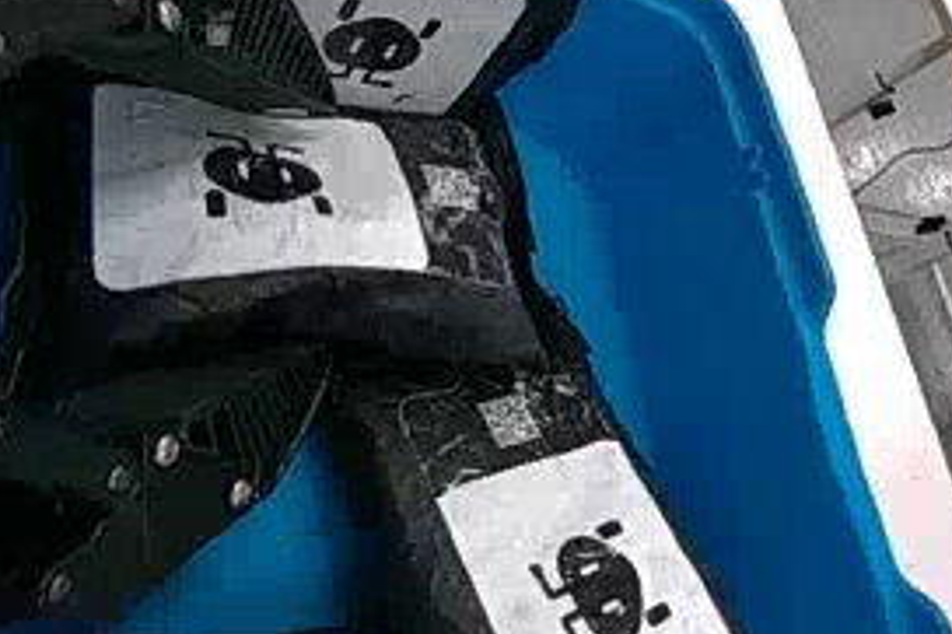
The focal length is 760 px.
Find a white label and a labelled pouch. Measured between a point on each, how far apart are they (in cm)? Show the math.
White label: at (582, 572), depth ≈ 16.9 cm
Labelled pouch: at (232, 229), depth ≈ 15.4 cm
Offset in the image plane ≈ 10.5 cm
Depth offset = 16.9 - 15.4 = 1.5 cm
Straight-line distance = sqrt(offset in the image plane^2 + depth offset^2) = sqrt(10.5^2 + 1.5^2) = 10.6 cm
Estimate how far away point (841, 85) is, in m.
2.42
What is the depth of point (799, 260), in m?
0.24
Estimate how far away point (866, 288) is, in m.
0.40
